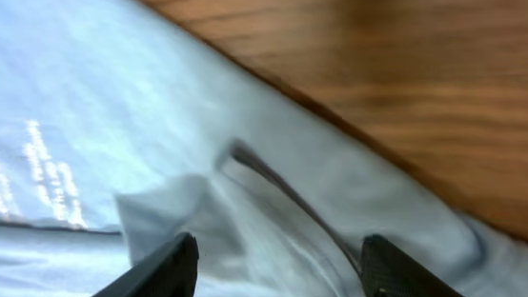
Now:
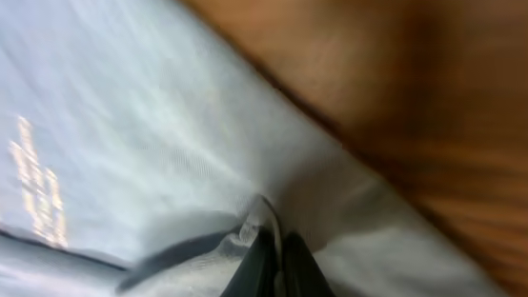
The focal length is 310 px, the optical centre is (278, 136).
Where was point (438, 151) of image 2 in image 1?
[382, 85]
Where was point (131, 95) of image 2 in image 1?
[120, 77]
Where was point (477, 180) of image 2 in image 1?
[414, 104]
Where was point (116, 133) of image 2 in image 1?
[112, 113]
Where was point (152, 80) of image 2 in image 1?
[138, 60]
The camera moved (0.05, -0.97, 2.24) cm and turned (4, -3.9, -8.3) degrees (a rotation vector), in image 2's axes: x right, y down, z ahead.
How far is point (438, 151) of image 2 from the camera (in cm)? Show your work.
Same point in image 1: (382, 85)
Lens distortion: small
With the camera's turn undone = (382, 85) rotated by (-4, 3.9, 8.3) degrees = (410, 123)
Disparity in x = 410 - 438 = -28 px
Pixels from centre = 410 - 278 = 132 px
Depth = (focal length × move right - pixels from centre × move ahead) / disparity = (310 × 0.05 - 132 × 2.24) / (-28) = (15.5 - 295.68) / (-28) = -280.18 / (-28) = 10.0 cm
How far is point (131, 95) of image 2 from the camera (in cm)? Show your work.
Same point in image 1: (120, 77)
Lens distortion: small
With the camera's turn undone = (120, 77) rotated by (-4, 3.9, 8.3) degrees = (156, 81)
Disparity in x = 156 - 131 = 25 px
Pixels from centre = 156 - 278 = -122 px
Depth = (focal length × move right - pixels from centre × move ahead) / disparity = (310 × 0.05 - (-122) × 2.24) / 25 = (15.5 - (-273.28)) / 25 = 288.78 / 25 = 11.6 cm
